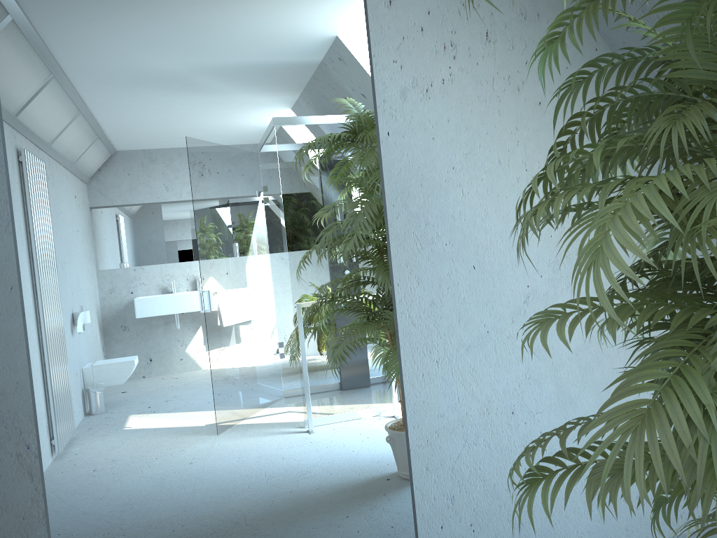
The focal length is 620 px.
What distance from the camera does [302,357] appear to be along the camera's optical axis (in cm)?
196

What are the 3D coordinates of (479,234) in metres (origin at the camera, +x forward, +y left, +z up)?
(2.10, -0.41, 0.12)

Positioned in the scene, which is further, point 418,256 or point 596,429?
point 596,429

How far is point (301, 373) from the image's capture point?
196 cm

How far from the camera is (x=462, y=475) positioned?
2089 millimetres

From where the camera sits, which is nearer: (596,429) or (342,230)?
(342,230)

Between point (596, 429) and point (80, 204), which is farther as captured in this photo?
point (596, 429)

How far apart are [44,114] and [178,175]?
399mm

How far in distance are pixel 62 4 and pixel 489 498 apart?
2.04 meters

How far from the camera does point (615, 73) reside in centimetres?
223

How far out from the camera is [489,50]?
82.9 inches

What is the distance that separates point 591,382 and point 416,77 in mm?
1230

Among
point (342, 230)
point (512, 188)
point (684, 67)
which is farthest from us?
point (512, 188)

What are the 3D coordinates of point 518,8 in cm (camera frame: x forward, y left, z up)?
(213, -55, 89)

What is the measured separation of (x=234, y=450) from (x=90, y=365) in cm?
50

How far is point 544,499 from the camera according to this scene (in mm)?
1151

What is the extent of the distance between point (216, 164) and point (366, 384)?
0.84m

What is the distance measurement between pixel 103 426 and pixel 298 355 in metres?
0.61

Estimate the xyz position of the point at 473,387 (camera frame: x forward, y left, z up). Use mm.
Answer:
(2099, -389, -399)

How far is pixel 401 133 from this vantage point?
203cm

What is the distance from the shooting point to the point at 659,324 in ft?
4.27

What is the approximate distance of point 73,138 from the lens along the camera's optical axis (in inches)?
70.4

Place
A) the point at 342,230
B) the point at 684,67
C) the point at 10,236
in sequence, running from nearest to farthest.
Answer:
1. the point at 684,67
2. the point at 10,236
3. the point at 342,230
